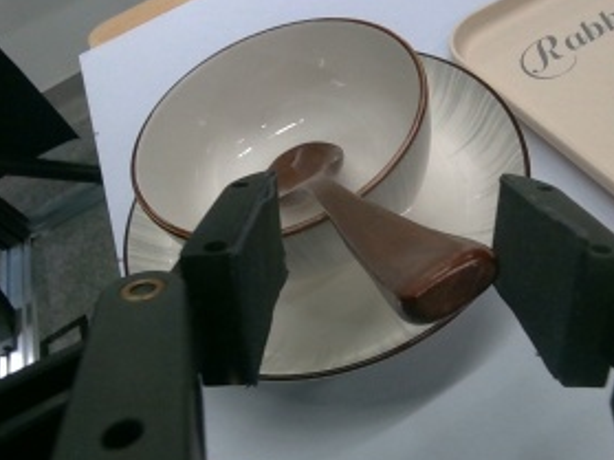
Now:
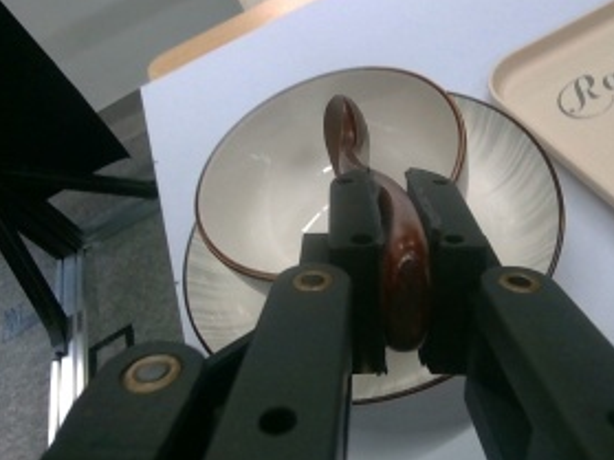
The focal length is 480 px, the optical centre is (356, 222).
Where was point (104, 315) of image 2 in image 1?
[56, 307]
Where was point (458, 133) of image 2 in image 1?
[419, 83]
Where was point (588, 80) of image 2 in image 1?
[551, 40]
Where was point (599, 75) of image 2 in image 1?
[562, 36]
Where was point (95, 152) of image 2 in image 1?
[41, 135]
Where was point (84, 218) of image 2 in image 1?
[31, 206]
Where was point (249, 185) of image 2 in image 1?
[195, 149]
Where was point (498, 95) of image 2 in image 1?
[460, 56]
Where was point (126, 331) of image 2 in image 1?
[80, 322]
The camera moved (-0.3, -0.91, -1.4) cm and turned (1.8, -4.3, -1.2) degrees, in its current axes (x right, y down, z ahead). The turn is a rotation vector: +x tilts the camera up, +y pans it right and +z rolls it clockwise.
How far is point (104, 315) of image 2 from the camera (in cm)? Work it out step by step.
Match in image 1: (56, 307)
Lens distortion: small
With the camera's turn undone = (56, 307) rotated by (-1.8, 4.3, 1.2) degrees = (101, 313)
Parallax in x = 101 - 104 = -3 px, too small to triangulate
Estimated depth ~ 119.1 cm
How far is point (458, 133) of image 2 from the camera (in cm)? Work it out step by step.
Match in image 1: (419, 83)
Lens distortion: small
With the camera's turn undone = (419, 83) rotated by (-1.8, 4.3, 1.2) degrees = (458, 99)
Parallax in y = 99 - 133 = -34 px
Pixels from centre = 99 - 222 = -123 px
Depth = (focal length * move down - pixels from centre * move ahead) / parallax = (480 * (-0.91) - (-123) * (-1.4)) / (-34) = (-436.8 - 172.2) / (-34) = -609 / (-34) = 17.9 cm
